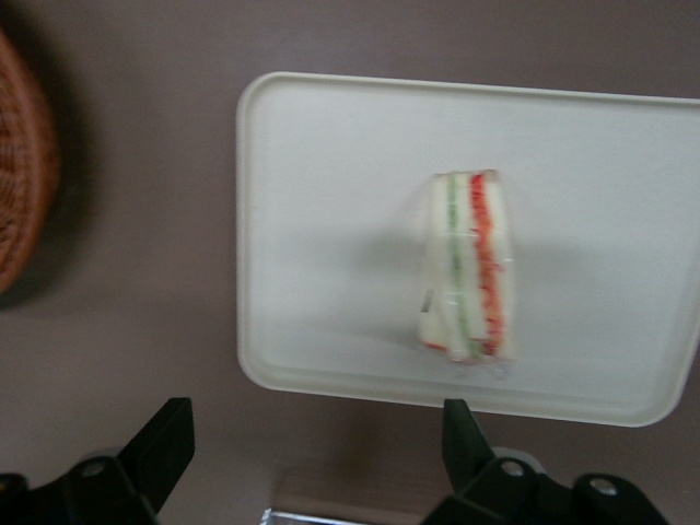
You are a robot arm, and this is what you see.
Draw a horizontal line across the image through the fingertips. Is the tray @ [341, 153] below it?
No

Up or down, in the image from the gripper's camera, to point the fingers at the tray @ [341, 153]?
Up

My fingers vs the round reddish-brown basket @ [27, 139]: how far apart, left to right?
Left 211 millimeters

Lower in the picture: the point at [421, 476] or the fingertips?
The point at [421, 476]

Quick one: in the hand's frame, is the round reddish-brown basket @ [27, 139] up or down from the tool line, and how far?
Up 118 millimeters

